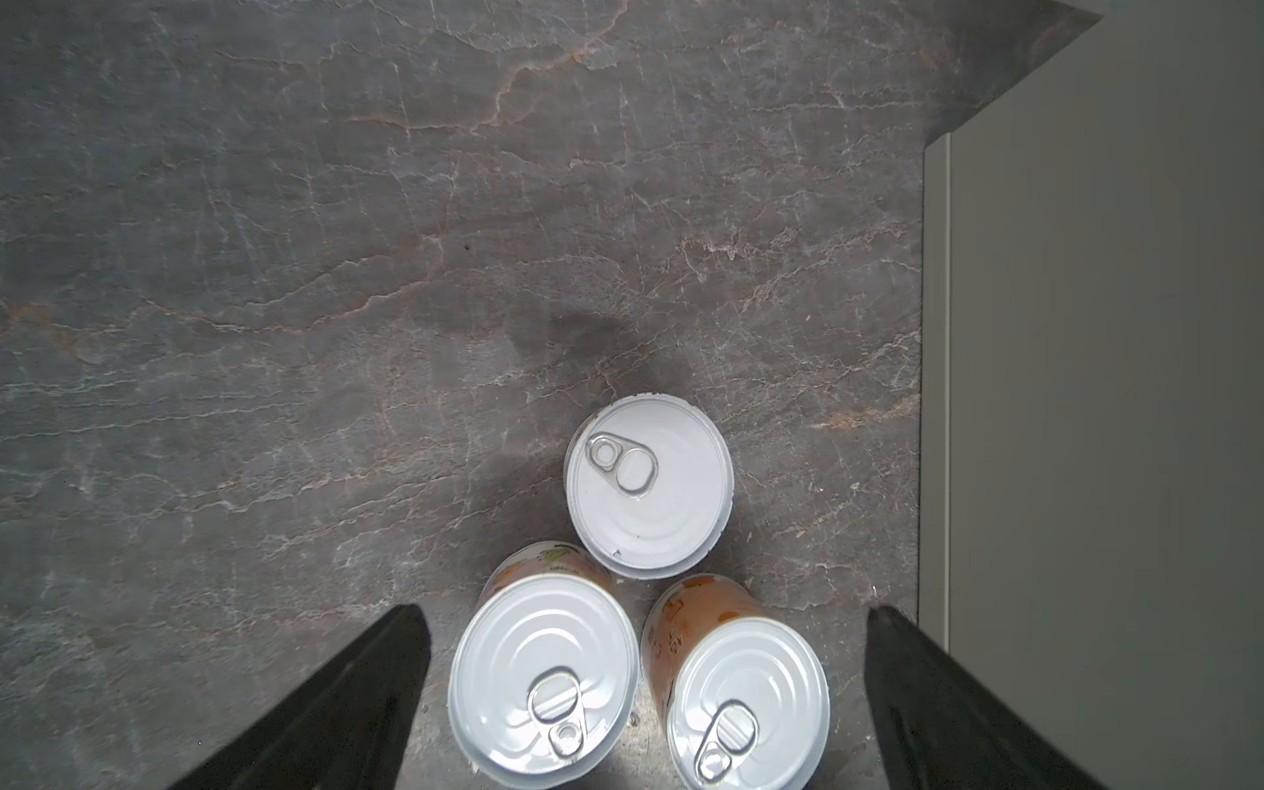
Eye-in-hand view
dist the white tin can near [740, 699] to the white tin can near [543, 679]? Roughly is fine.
Estimated: 0.09 m.
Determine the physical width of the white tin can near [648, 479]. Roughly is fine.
I'd put it at 0.08 m.
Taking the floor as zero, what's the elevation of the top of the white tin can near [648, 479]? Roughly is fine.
It reaches 0.06 m.
